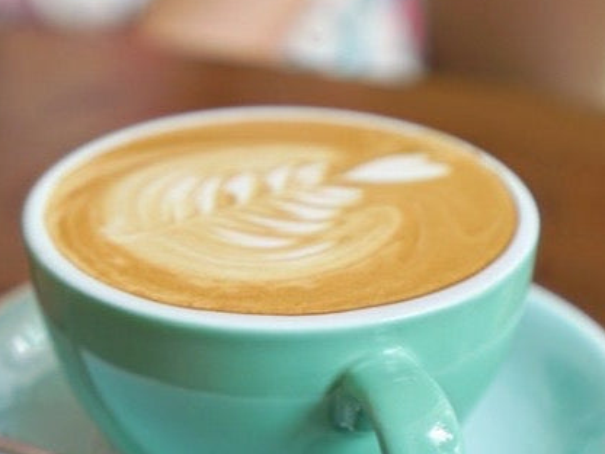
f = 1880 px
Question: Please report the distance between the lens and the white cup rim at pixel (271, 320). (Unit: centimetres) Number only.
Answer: 35.2

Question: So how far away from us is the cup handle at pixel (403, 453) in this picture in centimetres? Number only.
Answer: 34.3

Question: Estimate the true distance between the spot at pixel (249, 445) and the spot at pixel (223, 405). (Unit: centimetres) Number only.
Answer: 1.2

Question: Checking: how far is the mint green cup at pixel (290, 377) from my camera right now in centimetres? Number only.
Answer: 35.7

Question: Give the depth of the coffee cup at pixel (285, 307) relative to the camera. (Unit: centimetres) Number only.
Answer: 35.9

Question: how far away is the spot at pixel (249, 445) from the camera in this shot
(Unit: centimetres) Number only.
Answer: 37.0

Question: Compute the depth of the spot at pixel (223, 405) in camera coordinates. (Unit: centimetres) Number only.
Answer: 36.3

